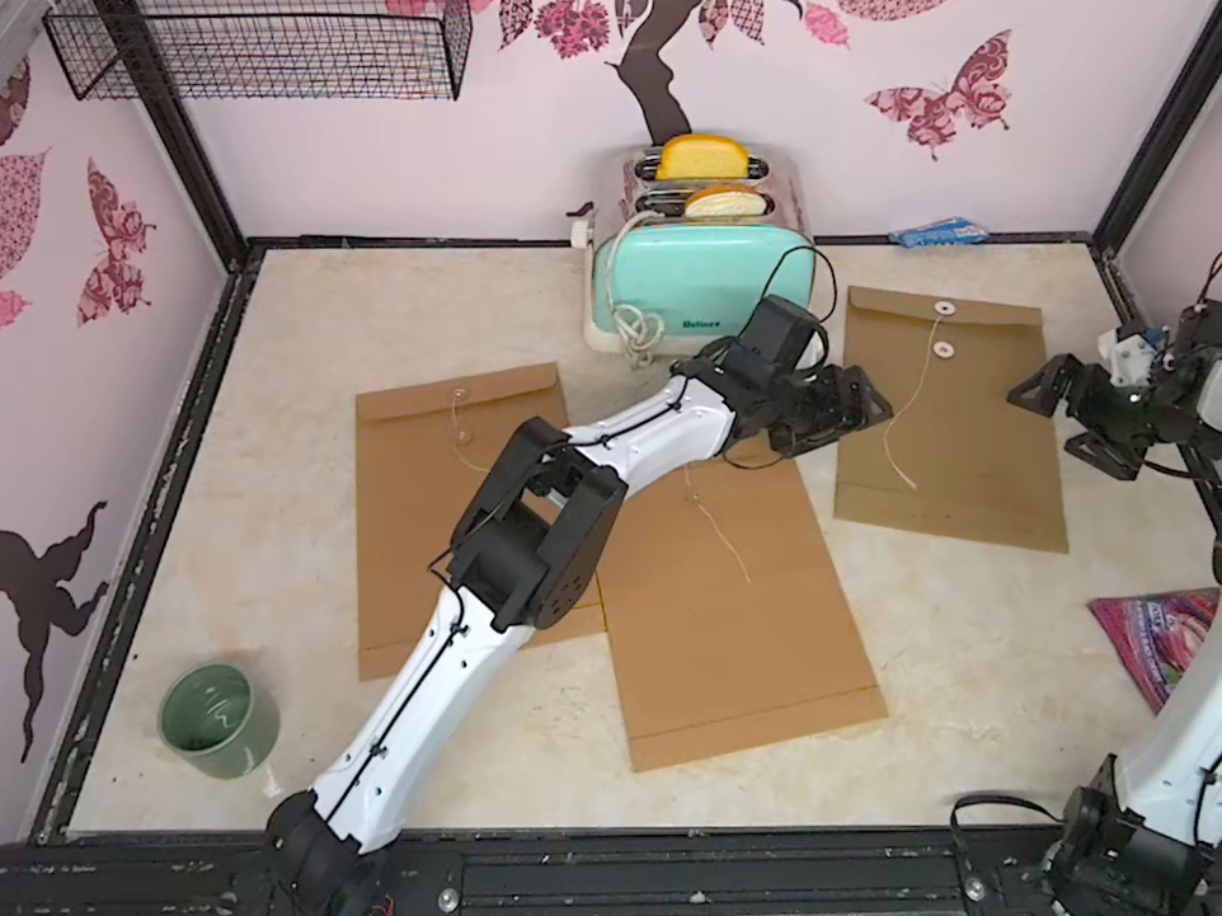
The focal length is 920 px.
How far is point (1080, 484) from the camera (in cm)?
101.2
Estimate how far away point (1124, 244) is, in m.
1.254
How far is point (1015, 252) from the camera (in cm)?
123.3
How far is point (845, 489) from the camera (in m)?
0.997
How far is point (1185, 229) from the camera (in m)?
1.170
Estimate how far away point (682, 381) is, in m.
0.782
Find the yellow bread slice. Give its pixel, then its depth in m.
(684, 158), 1.044 m
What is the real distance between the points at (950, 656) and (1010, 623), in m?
0.076
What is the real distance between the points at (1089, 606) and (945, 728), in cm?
20.0
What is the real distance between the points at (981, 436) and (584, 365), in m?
0.462
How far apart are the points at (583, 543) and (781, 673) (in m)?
0.348
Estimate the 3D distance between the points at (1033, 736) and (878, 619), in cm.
16.4
